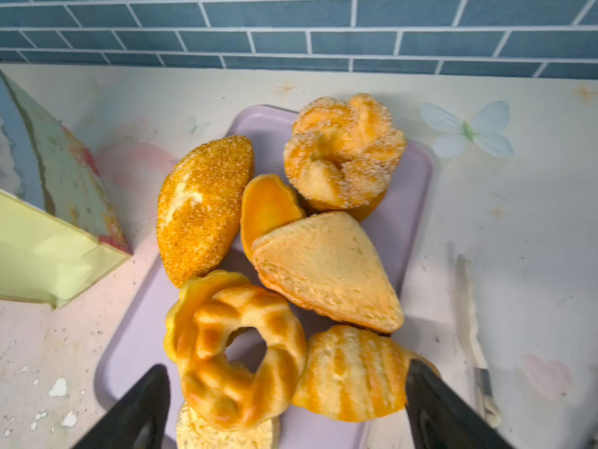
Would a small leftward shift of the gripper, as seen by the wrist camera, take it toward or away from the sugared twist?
Away from.
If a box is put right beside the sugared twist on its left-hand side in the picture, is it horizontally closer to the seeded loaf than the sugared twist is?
Yes.
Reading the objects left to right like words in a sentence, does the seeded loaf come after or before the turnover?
Before.
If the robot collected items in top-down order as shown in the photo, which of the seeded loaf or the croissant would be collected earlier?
The seeded loaf.
